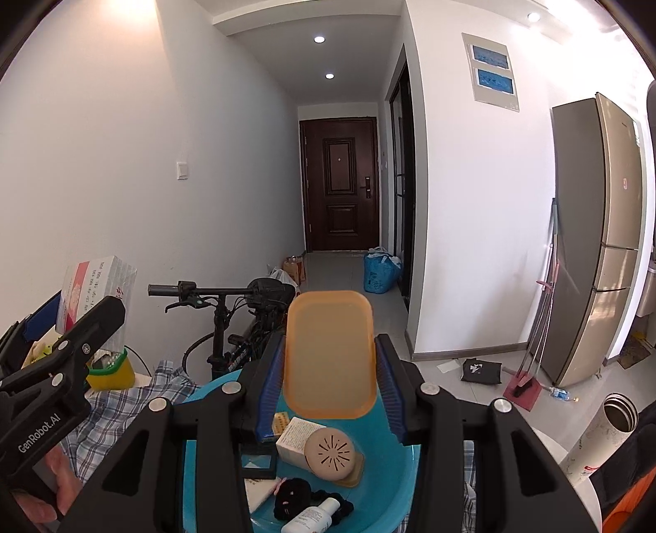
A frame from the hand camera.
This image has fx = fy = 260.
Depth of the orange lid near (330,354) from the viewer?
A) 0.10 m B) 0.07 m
A
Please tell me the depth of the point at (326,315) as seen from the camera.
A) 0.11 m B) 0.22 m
A
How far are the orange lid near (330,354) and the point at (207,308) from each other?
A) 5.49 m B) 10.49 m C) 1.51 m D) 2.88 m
C
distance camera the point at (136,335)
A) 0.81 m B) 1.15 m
A
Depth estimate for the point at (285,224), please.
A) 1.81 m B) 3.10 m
B
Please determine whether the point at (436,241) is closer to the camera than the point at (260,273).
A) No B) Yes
B
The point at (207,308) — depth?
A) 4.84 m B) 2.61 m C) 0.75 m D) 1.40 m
D
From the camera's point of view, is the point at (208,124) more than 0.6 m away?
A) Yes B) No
A
